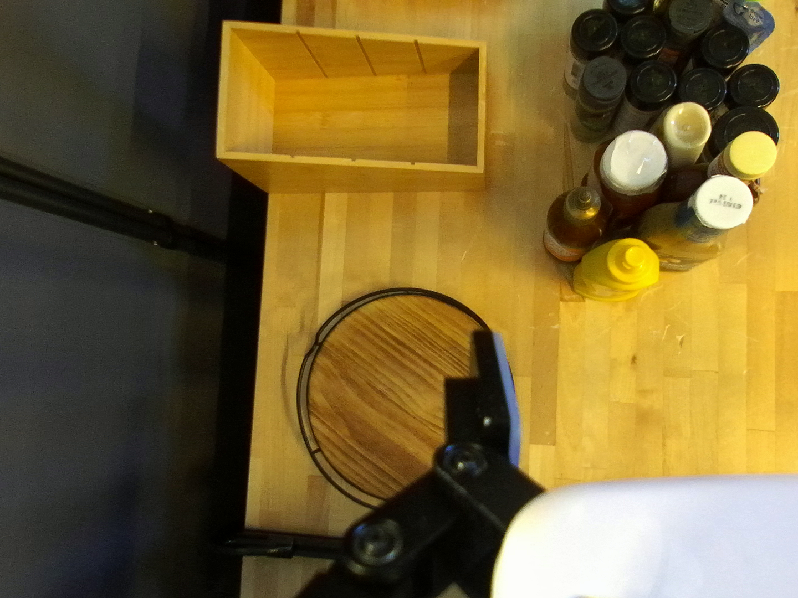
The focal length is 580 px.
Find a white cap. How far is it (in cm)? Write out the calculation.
Pixel: (632, 166)
Edge pixels: (616, 190), (653, 135)
Size in the image = √((653 − 616)² + (190 − 135)²) = 66 px
Physical size ≈ 5.8 cm
Distance from the camera = focal length × physical size / size in the image = 580 × 5.8 / 66 = 51.0 cm
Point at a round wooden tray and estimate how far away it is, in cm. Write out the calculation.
Pixel: (392, 345)
Edge pixels: (337, 487), (419, 289)
Size in the image = √((419 − 337)² + (487 − 289)²) = 214 px
Physical size ≈ 24.1 cm
Distance from the camera = focal length × physical size / size in the image = 580 × 24.1 / 214 = 65.3 cm
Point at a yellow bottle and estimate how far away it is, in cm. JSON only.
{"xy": [617, 268], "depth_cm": 51.7}
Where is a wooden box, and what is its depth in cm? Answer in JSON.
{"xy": [351, 115], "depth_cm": 70.1}
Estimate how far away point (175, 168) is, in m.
0.800
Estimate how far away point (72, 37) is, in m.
0.619
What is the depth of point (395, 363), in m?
0.652
